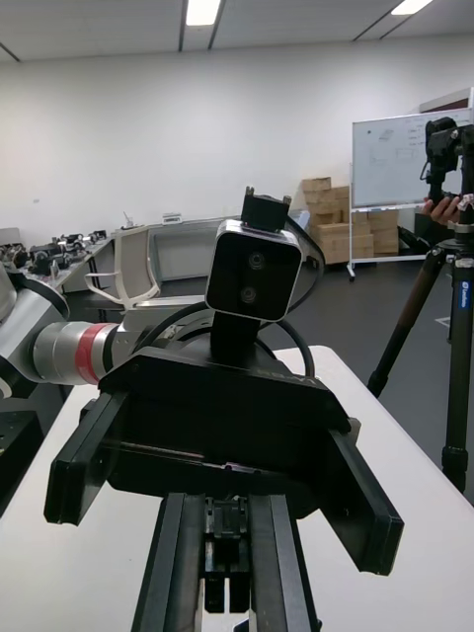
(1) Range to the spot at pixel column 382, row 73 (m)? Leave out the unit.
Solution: 4.78
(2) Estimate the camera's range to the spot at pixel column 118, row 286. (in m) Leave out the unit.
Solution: 2.78
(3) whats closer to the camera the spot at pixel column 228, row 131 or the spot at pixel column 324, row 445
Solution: spot at pixel column 324, row 445
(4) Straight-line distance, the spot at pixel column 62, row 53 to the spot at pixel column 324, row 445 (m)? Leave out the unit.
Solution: 5.42
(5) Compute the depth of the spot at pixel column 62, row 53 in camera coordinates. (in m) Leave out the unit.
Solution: 4.27
